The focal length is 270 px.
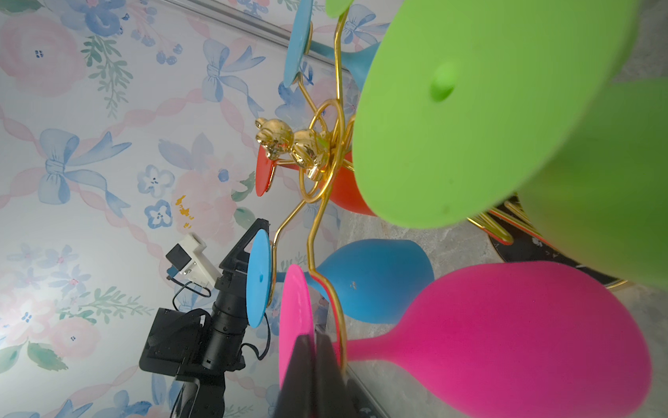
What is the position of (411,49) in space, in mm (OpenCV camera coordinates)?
(24, -47, 84)

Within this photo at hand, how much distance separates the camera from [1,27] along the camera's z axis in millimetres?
446

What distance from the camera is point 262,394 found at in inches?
29.32

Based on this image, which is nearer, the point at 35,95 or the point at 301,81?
the point at 301,81

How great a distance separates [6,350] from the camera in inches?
19.00

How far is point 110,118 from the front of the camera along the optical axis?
532 mm

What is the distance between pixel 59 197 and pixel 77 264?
0.13 metres

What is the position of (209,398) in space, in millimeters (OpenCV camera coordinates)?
(-170, 240, 356)

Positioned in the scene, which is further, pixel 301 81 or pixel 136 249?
pixel 136 249

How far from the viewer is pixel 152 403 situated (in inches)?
24.37

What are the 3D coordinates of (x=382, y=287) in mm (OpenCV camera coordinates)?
(42, 67, 250)

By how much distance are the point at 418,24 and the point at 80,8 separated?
781 mm

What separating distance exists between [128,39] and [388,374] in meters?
0.85

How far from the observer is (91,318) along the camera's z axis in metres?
0.54

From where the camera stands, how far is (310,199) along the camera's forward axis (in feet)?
0.59

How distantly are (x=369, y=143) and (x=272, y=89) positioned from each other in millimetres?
693

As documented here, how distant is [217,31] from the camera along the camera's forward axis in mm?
627

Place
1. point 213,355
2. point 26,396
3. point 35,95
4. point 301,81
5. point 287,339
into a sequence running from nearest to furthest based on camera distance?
1. point 287,339
2. point 301,81
3. point 213,355
4. point 35,95
5. point 26,396

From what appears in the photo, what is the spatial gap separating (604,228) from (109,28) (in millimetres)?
816

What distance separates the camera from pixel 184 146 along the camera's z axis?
0.60 m

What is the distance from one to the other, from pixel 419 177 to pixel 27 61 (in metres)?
0.79

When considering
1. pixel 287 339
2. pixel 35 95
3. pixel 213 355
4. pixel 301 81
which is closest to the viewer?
pixel 287 339

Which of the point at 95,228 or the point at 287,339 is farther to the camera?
the point at 95,228
